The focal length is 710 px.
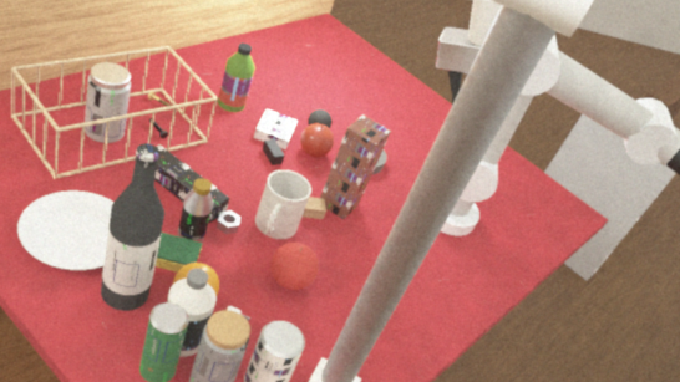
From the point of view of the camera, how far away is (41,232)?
1169 mm

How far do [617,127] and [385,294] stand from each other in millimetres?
834

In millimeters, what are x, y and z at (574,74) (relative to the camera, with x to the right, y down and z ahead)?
(427, -213, 1306)

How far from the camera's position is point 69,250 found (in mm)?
1160

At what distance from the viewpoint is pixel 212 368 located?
0.979 m

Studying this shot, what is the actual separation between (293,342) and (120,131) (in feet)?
2.030

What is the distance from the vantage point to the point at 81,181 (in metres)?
1.292

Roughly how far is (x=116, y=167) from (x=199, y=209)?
0.250m

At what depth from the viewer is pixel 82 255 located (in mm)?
1161

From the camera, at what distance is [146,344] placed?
0.987 m

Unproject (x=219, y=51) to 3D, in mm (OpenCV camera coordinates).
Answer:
(-298, -345, 1762)

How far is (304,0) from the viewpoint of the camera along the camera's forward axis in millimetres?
1976

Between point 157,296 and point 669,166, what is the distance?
3.377 feet

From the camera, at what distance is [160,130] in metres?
1.447
